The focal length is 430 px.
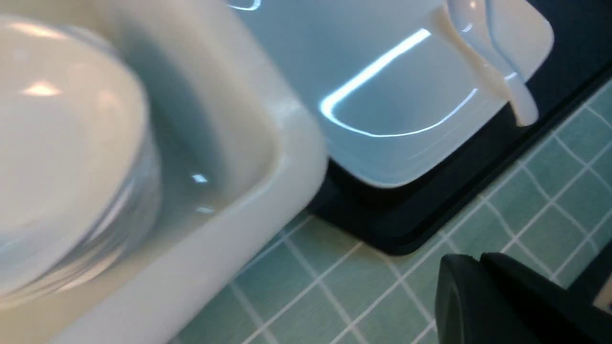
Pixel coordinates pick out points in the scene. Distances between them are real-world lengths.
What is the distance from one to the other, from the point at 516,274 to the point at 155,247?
0.249 meters

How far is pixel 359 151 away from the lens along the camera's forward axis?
1.098ft

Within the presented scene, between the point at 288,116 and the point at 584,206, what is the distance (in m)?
0.299

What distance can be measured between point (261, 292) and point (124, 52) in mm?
198

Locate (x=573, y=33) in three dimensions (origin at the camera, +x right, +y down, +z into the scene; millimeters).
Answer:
(252, -137, 410)

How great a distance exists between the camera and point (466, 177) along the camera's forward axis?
0.352m

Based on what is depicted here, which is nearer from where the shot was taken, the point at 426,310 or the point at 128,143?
the point at 128,143

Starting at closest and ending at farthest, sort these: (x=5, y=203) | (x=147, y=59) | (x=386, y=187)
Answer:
(x=5, y=203) < (x=147, y=59) < (x=386, y=187)

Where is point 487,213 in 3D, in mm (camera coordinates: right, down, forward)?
(144, 29, 348)

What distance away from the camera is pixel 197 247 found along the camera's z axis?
0.552ft

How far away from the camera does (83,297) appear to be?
0.279 metres

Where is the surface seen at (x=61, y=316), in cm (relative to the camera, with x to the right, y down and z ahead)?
(-15.6, 8.8, 27.4)

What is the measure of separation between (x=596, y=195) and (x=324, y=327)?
0.847ft

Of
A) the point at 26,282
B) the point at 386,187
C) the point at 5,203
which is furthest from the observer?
the point at 386,187

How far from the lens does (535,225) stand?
351 millimetres

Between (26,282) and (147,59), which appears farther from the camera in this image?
(147,59)

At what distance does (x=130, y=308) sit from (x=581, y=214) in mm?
355

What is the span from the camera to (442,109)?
358mm

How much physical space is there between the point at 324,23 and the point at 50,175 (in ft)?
0.802

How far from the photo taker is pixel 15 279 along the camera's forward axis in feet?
0.567

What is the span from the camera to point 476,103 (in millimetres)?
363

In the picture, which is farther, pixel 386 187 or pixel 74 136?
pixel 386 187

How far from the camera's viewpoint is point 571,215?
359 millimetres
